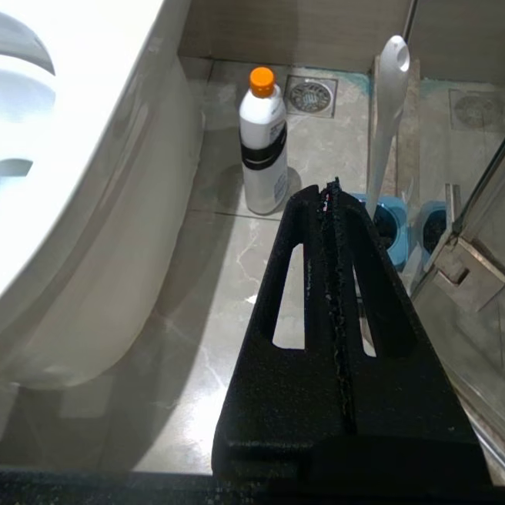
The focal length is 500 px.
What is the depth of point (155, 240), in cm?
74.6
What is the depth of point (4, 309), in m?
0.348
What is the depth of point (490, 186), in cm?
36.5
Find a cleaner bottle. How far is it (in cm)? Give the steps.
Position in the image: (262, 147)
Endpoints: (239, 141), (286, 139)
Span in the image = √((286 - 239)² + (141 - 139)²) = 47 px
Physical span ≈ 6.9 cm
Distance from the camera = focal length · physical span / span in the image = 500 · 6.9 / 47 = 73.4 cm
